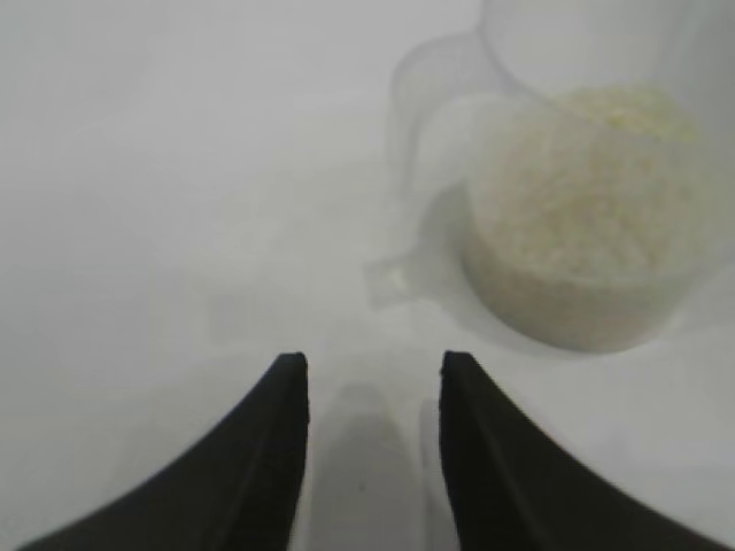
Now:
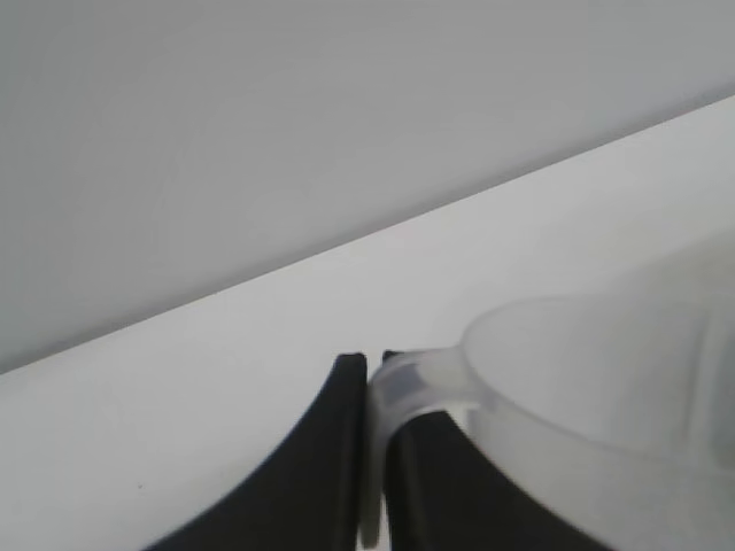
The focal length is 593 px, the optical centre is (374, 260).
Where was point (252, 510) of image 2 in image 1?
on the gripper
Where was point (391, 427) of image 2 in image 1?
on the gripper
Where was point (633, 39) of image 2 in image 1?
out of view
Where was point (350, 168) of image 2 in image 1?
out of view
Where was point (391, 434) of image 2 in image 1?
on the gripper
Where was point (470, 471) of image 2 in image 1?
on the gripper
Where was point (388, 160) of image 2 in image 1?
out of view
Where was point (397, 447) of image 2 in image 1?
on the gripper
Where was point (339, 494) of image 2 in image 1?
on the gripper
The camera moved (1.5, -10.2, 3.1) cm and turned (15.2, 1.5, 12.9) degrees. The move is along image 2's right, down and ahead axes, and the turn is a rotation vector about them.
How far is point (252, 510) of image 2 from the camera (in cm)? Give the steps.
In image 1: it moves with the camera, so can't triangulate
Depth by eye ≈ 6.8 cm
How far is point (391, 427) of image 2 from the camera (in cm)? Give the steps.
In image 1: it moves with the camera, so can't triangulate
Depth by eye ≈ 9.7 cm
